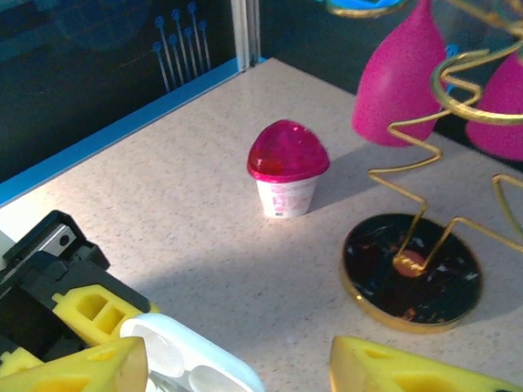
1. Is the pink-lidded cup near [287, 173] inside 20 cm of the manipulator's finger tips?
No
